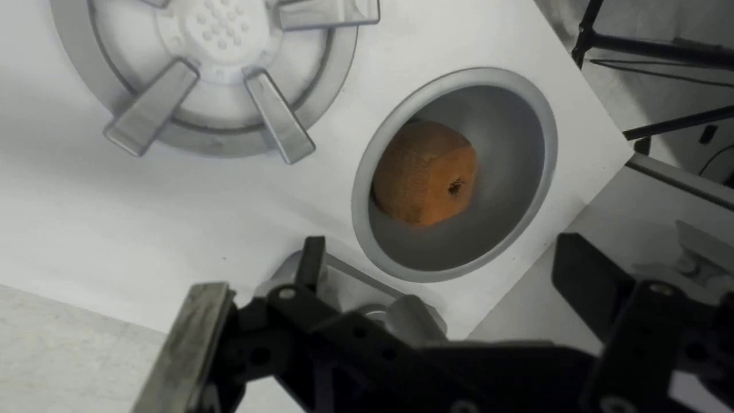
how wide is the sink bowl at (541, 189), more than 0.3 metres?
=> no
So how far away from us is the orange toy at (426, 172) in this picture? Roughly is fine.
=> Looks like 30 centimetres.
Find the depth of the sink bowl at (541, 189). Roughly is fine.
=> Approximately 34 centimetres.
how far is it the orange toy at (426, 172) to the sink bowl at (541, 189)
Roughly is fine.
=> Estimated: 11 centimetres.
